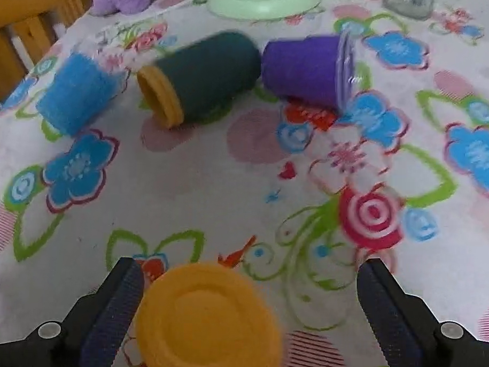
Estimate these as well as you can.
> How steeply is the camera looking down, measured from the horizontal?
54 degrees
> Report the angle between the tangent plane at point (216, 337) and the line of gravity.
88 degrees
